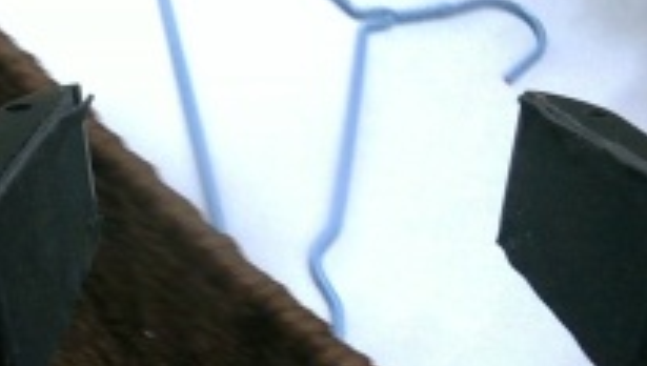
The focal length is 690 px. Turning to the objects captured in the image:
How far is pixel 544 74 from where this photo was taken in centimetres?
36.9

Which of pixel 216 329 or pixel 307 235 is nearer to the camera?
pixel 216 329

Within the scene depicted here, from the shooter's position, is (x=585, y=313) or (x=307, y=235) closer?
(x=585, y=313)

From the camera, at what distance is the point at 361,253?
28.8 cm

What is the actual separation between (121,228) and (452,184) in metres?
0.180

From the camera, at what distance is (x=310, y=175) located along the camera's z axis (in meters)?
0.308

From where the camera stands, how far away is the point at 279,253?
0.282 meters

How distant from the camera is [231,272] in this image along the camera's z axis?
0.466ft

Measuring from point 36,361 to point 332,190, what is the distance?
0.224m

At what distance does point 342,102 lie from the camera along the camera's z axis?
33.5 centimetres

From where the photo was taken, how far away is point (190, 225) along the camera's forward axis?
146 mm

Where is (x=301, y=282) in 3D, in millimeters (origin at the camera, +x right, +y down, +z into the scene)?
(-10, 40, 276)

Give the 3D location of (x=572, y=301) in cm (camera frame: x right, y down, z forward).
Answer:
(3.5, 1.7, 10.0)

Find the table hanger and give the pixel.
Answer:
[351, 108]

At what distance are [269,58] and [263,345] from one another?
218 millimetres

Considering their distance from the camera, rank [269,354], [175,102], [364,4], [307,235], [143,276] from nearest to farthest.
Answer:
[269,354] < [143,276] < [307,235] < [175,102] < [364,4]

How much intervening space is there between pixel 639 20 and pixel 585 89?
0.073 m

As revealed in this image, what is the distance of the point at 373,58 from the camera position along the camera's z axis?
357 millimetres
